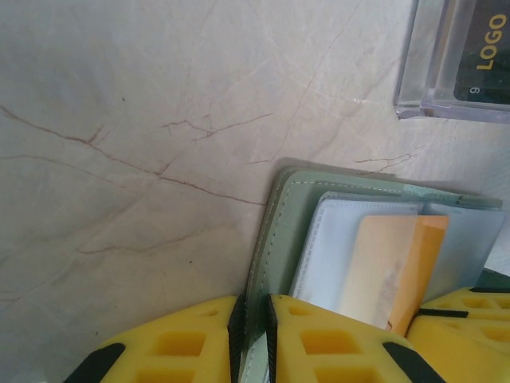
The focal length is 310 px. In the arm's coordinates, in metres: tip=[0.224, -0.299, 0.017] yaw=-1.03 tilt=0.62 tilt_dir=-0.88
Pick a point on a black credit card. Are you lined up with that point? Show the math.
Black credit card: pixel (482, 81)
Spot straight below the gripper: (253, 311)
Error right in the image ≈ 0.078 m
Error up in the image ≈ 0.063 m
Image right, in the arm's axes = (cos(yaw), sin(yaw)) = (cos(-1.03), sin(-1.03)) = (0.515, -0.857)
Image up, in the arm's axes = (-sin(yaw), cos(yaw)) = (0.857, 0.515)
Move = error right · image right + error up · image up = 0.078 · (0.515, -0.857) + 0.063 · (0.857, 0.515) = (0.094, -0.034) m
New position = tip + move = (0.224, -0.299) + (0.094, -0.034) = (0.318, -0.333) m
Length of the move = √(0.094² + (-0.034)²) = 0.100 m
Lined up (within 0.02 m)? 0.100 ≥ 0.02, so no
